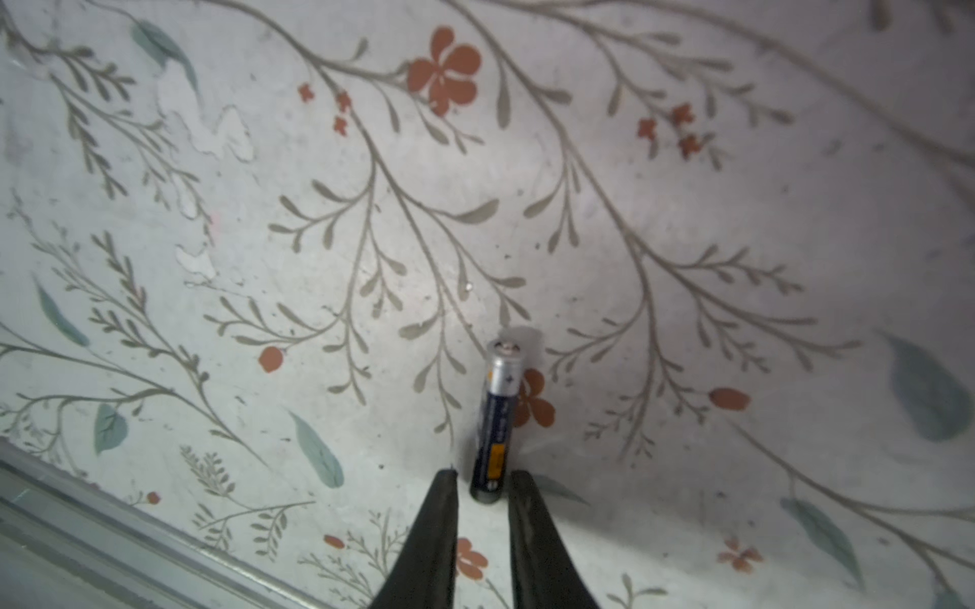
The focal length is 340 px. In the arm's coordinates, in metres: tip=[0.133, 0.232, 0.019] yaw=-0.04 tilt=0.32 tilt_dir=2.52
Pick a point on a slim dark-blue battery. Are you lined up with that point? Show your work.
Slim dark-blue battery: pixel (498, 417)
Spot straight below the gripper: (480, 490)
Offset right in the picture ≈ 0.005 m
Offset up in the picture ≈ 0.022 m
Picture right, in the arm's axes = (cos(yaw), sin(yaw)) = (cos(-0.04), sin(-0.04)) = (0.999, -0.040)
Picture up, in the arm's axes = (-sin(yaw), cos(yaw)) = (0.040, 0.999)
Move = offset right × picture right + offset up × picture up = 0.005 × (0.999, -0.040) + 0.022 × (0.040, 0.999) = (0.006, 0.022) m
New position = tip + move = (0.133, 0.232) + (0.006, 0.022) = (0.139, 0.254) m
Distance to move = √(0.006² + 0.022²) = 0.023 m
Lined up (within 0.02 m)? 0.023 ≥ 0.02, so no
